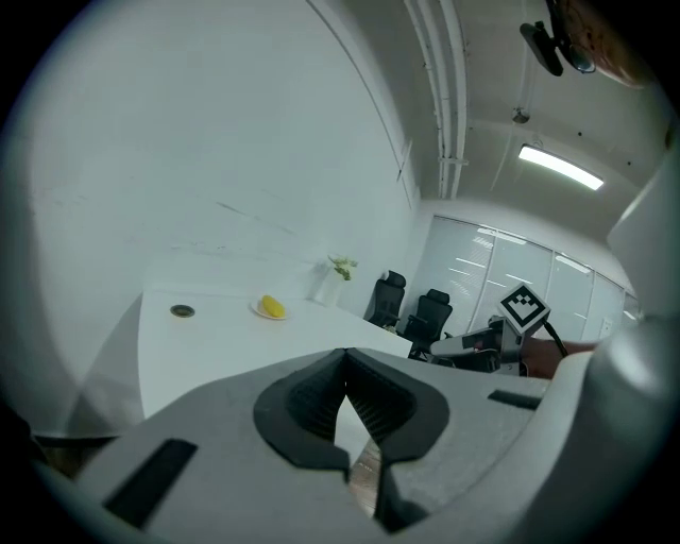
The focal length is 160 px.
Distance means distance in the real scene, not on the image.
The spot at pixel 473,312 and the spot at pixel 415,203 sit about 7 feet from each other.
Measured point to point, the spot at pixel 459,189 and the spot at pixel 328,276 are 10 feet apart.
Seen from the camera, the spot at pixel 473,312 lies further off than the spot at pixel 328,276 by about 3 feet.
